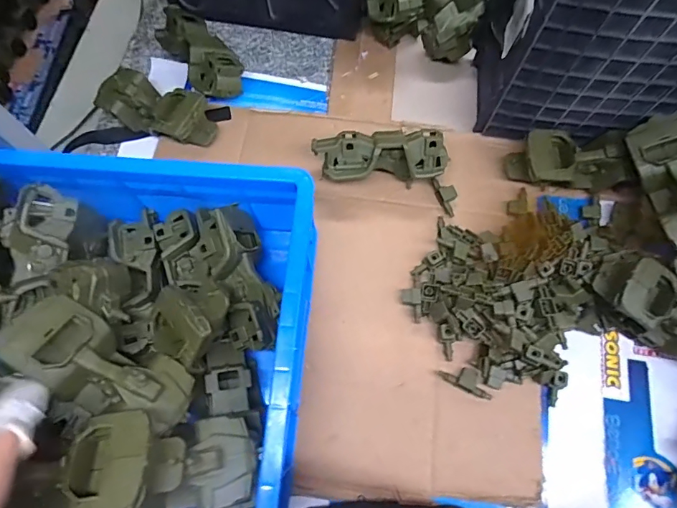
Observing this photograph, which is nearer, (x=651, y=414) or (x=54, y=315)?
(x=54, y=315)

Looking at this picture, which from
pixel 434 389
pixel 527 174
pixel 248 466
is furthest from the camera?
pixel 527 174

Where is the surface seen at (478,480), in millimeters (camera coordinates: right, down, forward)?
(166, 269, 514)

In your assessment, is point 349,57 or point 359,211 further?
point 349,57

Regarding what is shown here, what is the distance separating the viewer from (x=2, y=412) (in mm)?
296

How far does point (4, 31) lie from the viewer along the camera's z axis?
1318 mm

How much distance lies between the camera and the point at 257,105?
2.290 feet

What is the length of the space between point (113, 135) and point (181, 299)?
1.254 feet

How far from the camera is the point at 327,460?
0.528 meters

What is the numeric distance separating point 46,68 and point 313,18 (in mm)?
1101

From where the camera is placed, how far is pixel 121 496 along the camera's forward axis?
333 millimetres

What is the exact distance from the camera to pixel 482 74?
67.2 cm

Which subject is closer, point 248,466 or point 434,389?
point 248,466

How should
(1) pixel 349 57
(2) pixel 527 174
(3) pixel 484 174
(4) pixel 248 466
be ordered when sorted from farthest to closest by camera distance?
(1) pixel 349 57
(3) pixel 484 174
(2) pixel 527 174
(4) pixel 248 466

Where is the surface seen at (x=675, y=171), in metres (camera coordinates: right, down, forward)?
(0.408, -0.099, 0.524)

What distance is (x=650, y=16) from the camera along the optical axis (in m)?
0.439

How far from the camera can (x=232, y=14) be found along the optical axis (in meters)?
0.746

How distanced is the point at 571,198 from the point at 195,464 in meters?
0.597

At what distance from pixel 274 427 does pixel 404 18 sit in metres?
0.579

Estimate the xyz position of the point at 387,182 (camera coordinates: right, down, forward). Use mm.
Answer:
(74, -107, 650)

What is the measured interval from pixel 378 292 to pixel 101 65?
772 mm

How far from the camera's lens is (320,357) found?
0.570m

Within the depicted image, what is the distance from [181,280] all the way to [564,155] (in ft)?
1.775
